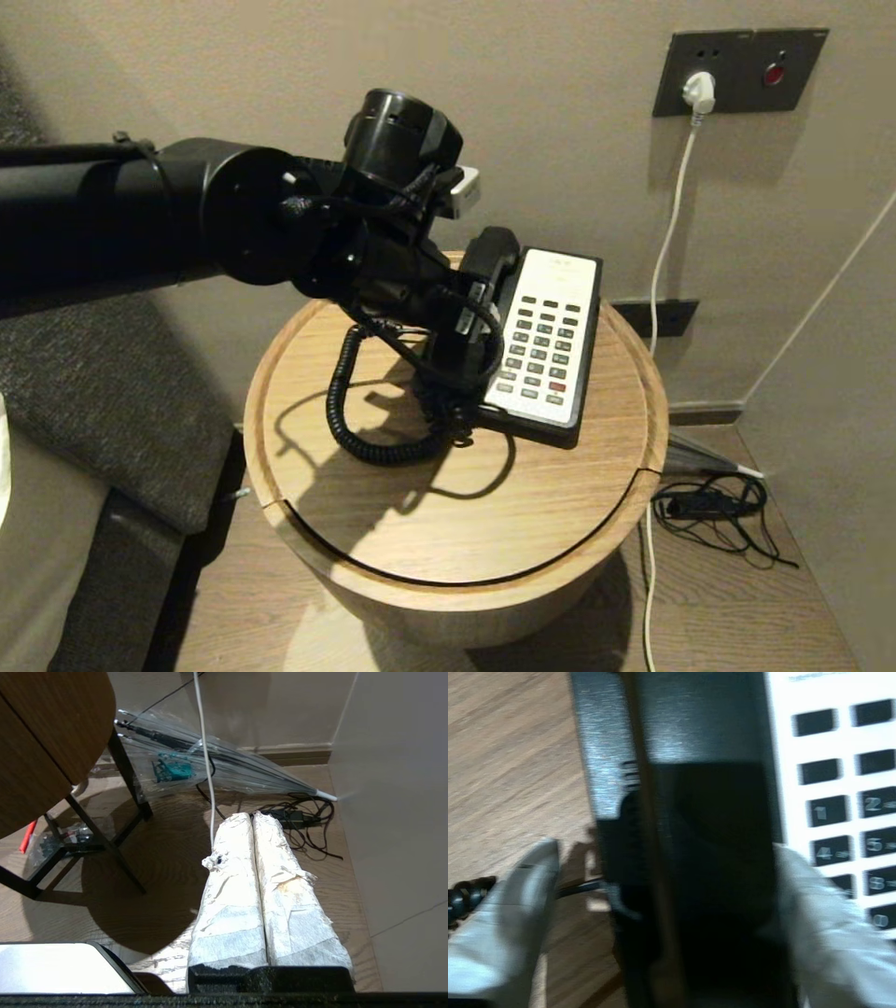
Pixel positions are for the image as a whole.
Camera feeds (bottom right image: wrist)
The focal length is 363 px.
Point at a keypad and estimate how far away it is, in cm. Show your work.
Position in the image: (878, 810)
Opposite edges: (877, 788), (882, 815)
Span in pixels = sqrt((882 - 877)^2 + (815 - 788)^2) = 27 px
True span ≈ 1.0 cm
Depth = focal length * true span / span in pixels = 363 * 1.0 / 27 = 13.4 cm
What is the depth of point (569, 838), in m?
0.180
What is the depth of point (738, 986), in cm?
9.3
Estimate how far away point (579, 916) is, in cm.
18.1
